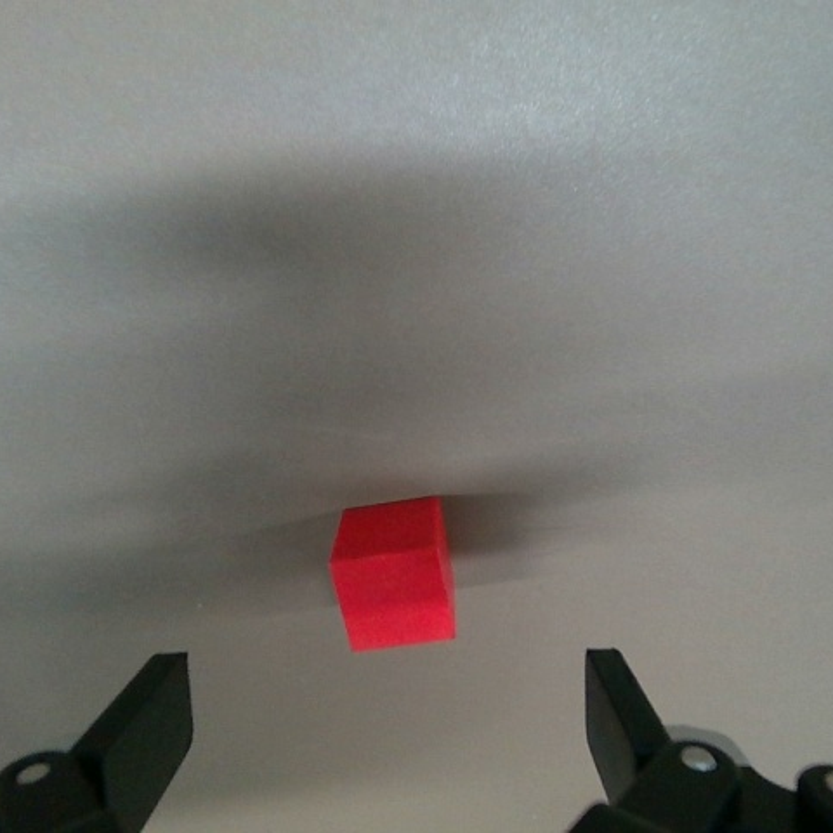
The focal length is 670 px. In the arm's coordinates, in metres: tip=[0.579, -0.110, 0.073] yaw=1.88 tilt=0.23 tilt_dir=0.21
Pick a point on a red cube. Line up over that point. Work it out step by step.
Red cube: pixel (394, 575)
Going straight down, the gripper lands at: (399, 557)
Offset right in the picture ≈ -0.002 m
Offset up in the picture ≈ -0.006 m
Picture right, in the arm's axes = (cos(yaw), sin(yaw)) = (cos(1.88), sin(1.88)) = (-0.304, 0.953)
Picture up, in the arm's axes = (-sin(yaw), cos(yaw)) = (-0.953, -0.304)
Move = offset right × picture right + offset up × picture up = -0.002 × (-0.304, 0.953) + (-0.006) × (-0.953, -0.304) = (0.006, 0.000) m
Goal = tip + move = (0.579, -0.110) + (0.006, 0.000) = (0.585, -0.110) m
Distance to move = √(0.006² + 0.000²) = 0.006 m
Lined up already (within 0.02 m)? 0.006 < 0.02, so yes
